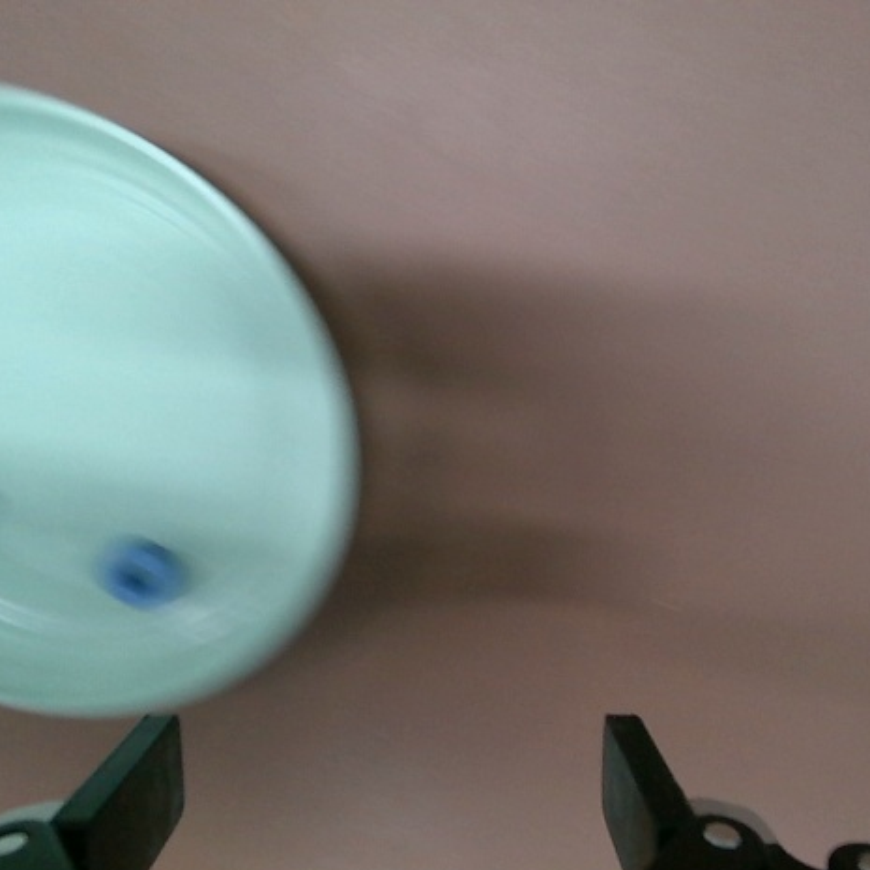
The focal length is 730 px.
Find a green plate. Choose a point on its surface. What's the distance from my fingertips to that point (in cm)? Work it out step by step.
Where the fingertips would meet: at (394, 731), depth ≈ 16.4 cm
Green plate: at (70, 328), depth ≈ 23.1 cm
Forward = object depth − fingertip depth = 23.1 − 16.4 = 6.7 cm
Right of the fingertips ≈ -10.8 cm
Down from the fingertips ≈ -10.3 cm
Straight-line distance = √(forward² + right² + down²) = √(6.7² + (-10.8)² + (-10.3)²) = 16.4 cm
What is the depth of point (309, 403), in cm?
22.5
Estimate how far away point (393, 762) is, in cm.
29.2
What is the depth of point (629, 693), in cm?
27.9
